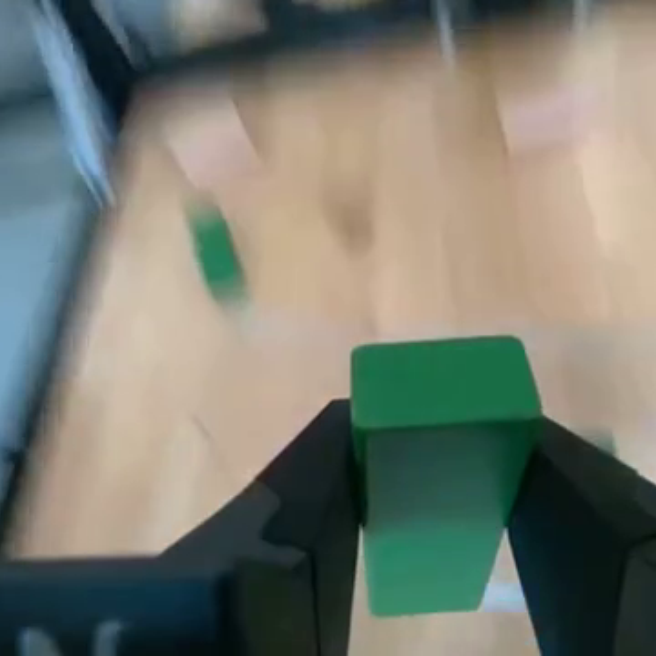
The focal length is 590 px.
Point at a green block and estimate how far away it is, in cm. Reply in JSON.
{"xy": [445, 454], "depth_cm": 8.1}
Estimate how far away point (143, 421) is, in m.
0.403
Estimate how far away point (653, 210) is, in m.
0.369
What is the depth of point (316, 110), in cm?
51.0
